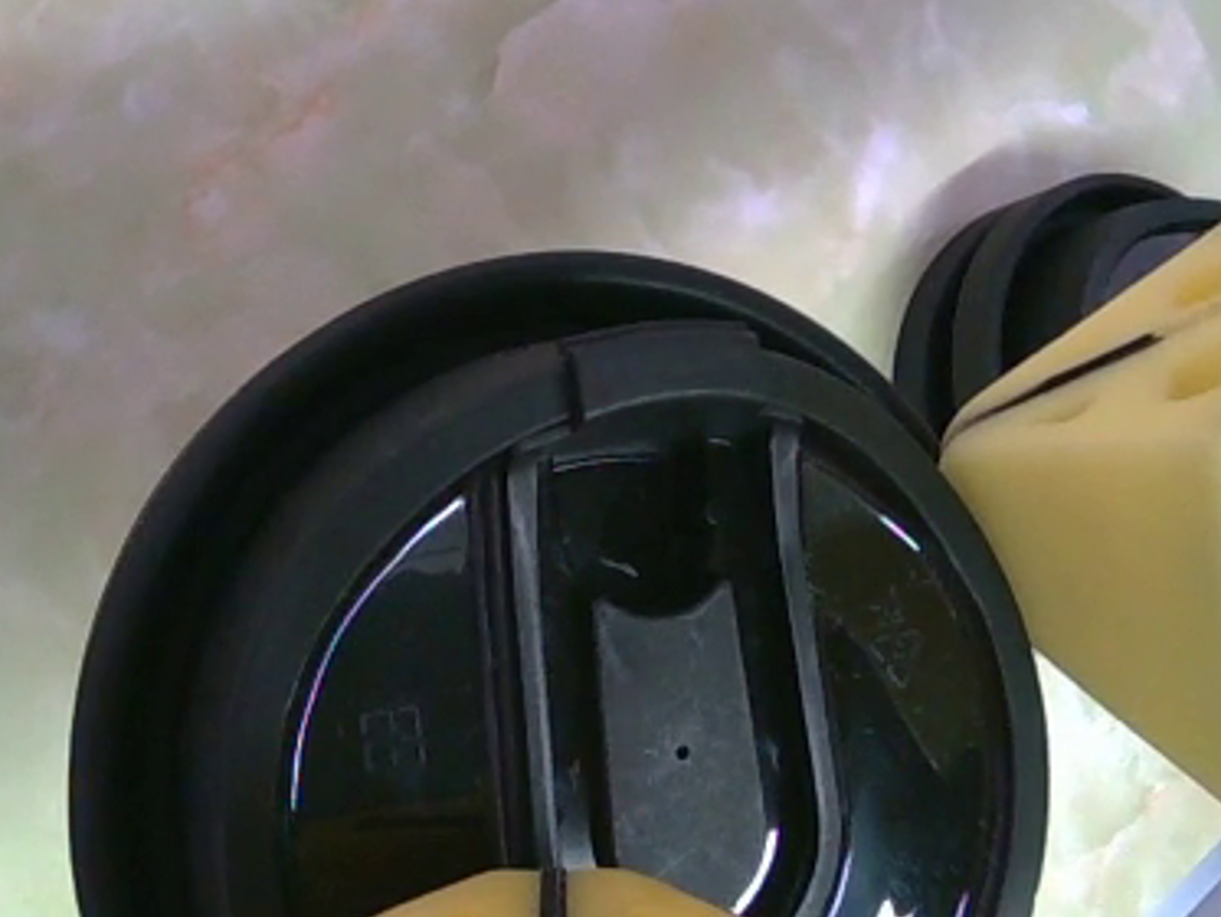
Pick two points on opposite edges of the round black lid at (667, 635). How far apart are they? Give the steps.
Actual size ≈ 7.9 cm
Edges: (92, 637), (1022, 634)
Size in pixels = √((1022 − 92)² + (637 − 634)²) = 930 px
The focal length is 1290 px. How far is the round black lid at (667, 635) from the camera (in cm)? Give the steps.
Depth = focal length × actual size ÷ size in pixels = 1290 × 7.9 ÷ 930 = 11.0 cm
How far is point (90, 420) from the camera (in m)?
0.203
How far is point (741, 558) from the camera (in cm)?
10.3
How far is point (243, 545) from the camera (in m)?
0.102
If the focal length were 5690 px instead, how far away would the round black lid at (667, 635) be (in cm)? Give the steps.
Depth = focal length × actual size ÷ size in pixels = 5690 × 7.9 ÷ 930 = 48.3 cm
